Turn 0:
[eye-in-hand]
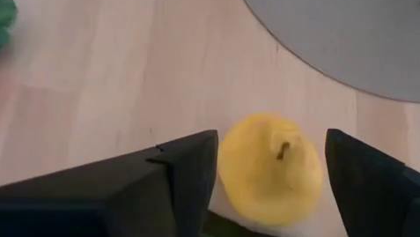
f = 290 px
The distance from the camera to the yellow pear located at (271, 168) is 15.3 cm.
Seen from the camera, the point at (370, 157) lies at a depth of 7.7 cm.
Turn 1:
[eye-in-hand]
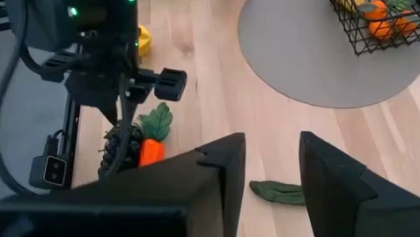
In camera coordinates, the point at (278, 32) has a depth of 57.2 cm.
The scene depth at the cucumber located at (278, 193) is 42.6 cm.
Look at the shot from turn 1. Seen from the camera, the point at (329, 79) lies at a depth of 50.8 cm.
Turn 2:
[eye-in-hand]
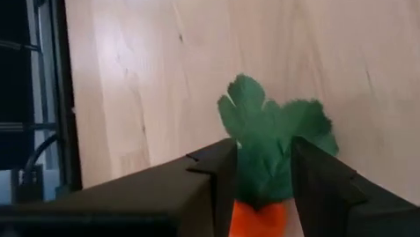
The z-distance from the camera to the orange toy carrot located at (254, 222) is 13.0 cm.
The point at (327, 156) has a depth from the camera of 8.2 cm.
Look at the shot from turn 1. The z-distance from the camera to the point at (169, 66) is 58.1 cm.
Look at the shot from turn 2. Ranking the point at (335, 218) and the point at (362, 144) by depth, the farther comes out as the point at (362, 144).
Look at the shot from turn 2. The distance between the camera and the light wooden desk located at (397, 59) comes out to 12.2 cm.
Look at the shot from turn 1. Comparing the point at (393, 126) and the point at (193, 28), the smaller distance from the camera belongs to the point at (393, 126).
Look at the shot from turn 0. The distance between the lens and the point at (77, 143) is 22.9 cm.
